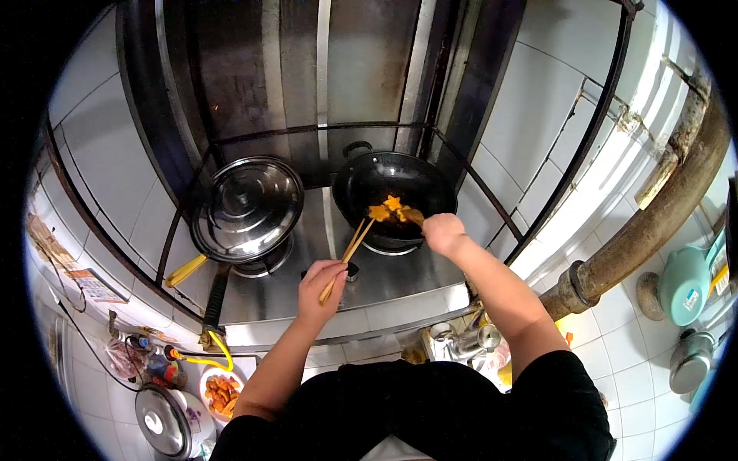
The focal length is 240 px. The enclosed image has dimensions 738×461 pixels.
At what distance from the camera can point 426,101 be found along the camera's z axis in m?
0.774

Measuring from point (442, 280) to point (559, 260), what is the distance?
1.504 ft

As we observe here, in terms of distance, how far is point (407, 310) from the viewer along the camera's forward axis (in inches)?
26.83

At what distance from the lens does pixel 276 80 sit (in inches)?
21.23

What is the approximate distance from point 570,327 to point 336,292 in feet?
2.576

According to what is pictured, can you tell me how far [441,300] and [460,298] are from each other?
0.206 ft

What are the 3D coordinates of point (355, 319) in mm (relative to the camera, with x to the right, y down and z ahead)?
(-86, 255, 644)

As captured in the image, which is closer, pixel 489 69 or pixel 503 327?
pixel 503 327

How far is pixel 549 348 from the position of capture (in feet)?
0.803

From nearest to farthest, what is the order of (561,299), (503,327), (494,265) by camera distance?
(503,327), (494,265), (561,299)

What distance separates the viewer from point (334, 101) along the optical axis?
0.666m

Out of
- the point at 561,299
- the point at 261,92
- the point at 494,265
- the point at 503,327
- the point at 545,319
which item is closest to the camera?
the point at 545,319

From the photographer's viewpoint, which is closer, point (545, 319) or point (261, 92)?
point (545, 319)

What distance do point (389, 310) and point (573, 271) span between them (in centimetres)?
52.6

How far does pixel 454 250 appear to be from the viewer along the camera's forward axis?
40.7cm

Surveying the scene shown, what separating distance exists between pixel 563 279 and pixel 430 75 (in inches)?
30.20

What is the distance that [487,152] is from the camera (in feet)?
1.826

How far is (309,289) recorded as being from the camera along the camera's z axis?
356 mm

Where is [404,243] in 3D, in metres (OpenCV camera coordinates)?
(0.057, 0.040, 0.727)

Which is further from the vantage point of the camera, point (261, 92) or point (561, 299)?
point (261, 92)

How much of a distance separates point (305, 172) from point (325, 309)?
0.624 meters

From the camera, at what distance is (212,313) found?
35.7cm

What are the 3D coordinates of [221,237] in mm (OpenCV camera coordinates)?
(-450, 20, 538)
